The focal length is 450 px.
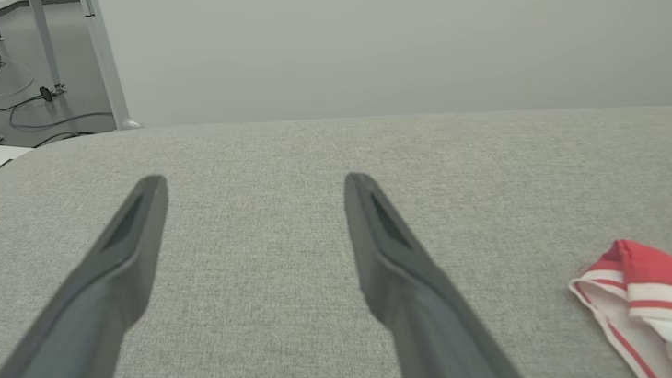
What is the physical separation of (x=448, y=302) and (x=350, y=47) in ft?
1.97

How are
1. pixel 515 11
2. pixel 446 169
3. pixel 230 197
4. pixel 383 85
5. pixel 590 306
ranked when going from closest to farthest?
1. pixel 590 306
2. pixel 230 197
3. pixel 446 169
4. pixel 515 11
5. pixel 383 85

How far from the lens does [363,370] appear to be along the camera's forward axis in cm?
22.7

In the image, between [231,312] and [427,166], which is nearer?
[231,312]

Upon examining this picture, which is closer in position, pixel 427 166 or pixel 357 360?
pixel 357 360

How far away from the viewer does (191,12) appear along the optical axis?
23.67 inches

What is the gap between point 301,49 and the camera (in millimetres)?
637

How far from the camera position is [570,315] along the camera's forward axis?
25.5 cm

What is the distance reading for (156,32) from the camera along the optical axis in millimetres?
618

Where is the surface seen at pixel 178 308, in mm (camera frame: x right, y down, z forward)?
(-90, 69, 250)

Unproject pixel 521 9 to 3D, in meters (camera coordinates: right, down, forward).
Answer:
(0.232, -0.230, 0.612)

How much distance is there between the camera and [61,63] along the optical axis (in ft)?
5.58

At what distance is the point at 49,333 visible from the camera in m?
0.06

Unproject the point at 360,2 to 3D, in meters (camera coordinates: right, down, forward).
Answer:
(0.033, -0.249, 0.599)

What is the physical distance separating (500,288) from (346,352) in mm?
93

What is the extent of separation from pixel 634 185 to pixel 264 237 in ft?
0.82

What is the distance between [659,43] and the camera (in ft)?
2.11

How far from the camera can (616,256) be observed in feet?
0.86

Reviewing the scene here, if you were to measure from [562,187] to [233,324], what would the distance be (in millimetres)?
241

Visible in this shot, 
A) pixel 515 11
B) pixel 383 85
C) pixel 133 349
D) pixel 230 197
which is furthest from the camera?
pixel 383 85

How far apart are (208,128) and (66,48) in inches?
74.49

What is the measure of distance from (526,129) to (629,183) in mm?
95

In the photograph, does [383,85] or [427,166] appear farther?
[383,85]
